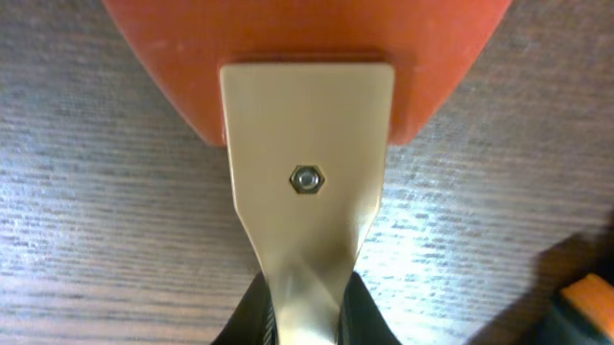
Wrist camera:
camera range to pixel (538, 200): 91 millimeters.
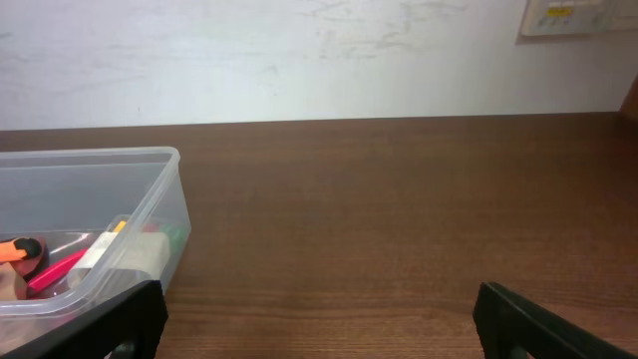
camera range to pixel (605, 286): 286 millimeters.
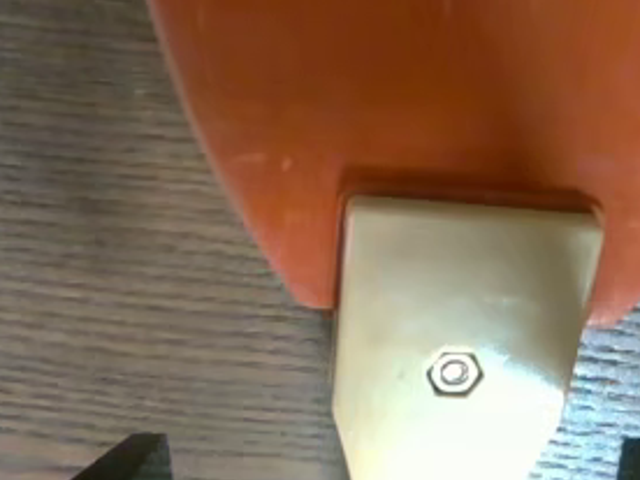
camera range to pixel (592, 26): 89 millimeters.
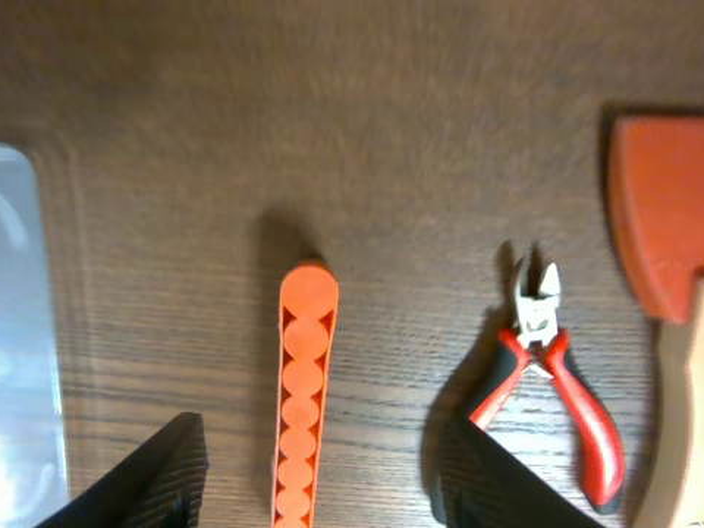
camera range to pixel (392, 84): 165 millimeters.
